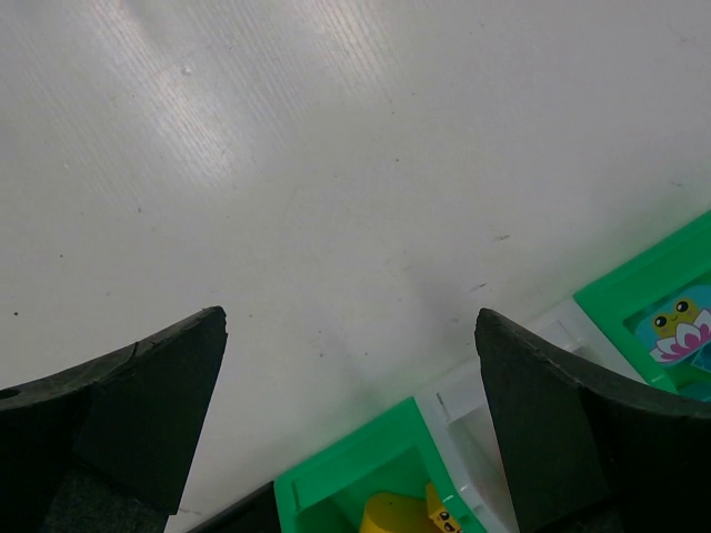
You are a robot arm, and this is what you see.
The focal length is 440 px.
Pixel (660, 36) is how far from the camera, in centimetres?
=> around 26.2 cm
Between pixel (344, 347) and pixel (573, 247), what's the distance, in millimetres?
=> around 172 mm
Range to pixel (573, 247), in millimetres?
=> around 291 mm
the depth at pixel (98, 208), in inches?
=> around 11.9 in
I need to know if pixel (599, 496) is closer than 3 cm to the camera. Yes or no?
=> no
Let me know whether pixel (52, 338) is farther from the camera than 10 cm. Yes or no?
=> yes
